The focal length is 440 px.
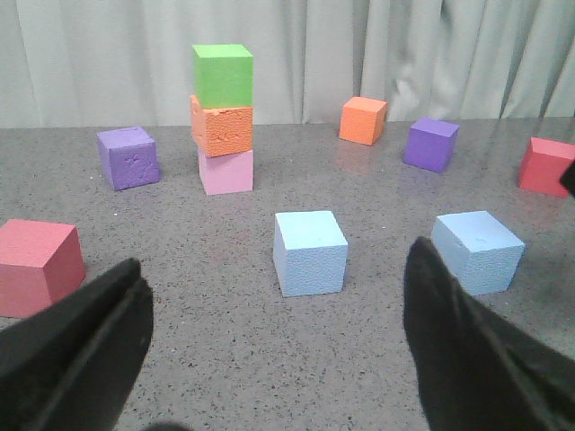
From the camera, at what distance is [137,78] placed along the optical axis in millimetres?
727

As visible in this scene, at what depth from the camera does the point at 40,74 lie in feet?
2.263

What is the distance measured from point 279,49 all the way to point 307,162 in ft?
0.704

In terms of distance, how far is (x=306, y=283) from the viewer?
0.420 m

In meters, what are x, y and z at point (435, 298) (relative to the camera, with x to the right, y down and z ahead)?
(0.032, 0.022, 0.095)

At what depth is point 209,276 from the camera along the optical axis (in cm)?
44.4

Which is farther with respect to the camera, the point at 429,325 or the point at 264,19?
the point at 264,19

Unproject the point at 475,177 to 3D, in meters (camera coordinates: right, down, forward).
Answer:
(0.282, -0.027, 0.666)

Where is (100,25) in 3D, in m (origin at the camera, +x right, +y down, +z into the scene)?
(-0.287, -0.259, 0.678)

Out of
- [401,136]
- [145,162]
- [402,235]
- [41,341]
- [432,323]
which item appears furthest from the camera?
[401,136]

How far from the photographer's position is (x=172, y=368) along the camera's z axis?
1.146ft

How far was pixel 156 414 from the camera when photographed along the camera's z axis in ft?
1.038

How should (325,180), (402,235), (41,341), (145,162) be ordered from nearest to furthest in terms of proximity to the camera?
(41,341), (402,235), (145,162), (325,180)

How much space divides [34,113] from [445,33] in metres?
0.720

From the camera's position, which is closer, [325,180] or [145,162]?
[145,162]

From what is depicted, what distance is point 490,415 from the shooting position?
2.96 inches

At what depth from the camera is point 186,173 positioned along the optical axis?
62.5 centimetres

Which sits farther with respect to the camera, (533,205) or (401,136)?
(401,136)

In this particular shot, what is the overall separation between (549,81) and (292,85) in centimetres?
53.1

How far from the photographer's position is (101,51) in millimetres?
695

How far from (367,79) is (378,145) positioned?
0.130m

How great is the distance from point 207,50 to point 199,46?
0.076 ft

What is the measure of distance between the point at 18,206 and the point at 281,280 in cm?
33.7
